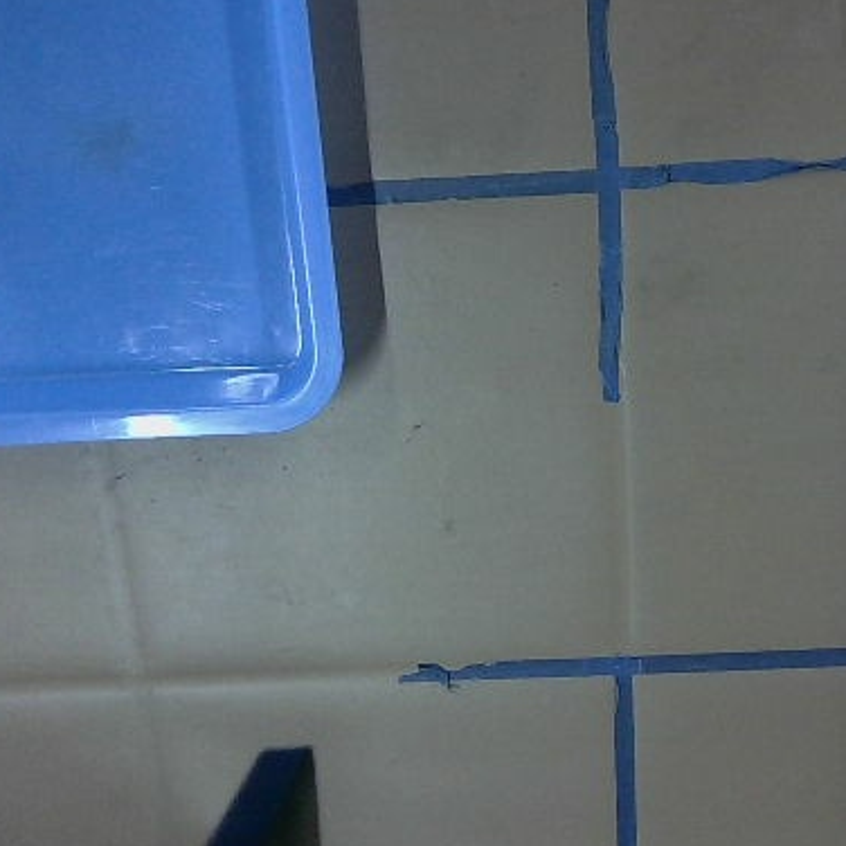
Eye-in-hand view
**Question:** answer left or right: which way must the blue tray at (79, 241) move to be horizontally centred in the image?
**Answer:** Right

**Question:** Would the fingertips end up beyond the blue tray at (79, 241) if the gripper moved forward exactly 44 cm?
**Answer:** Yes

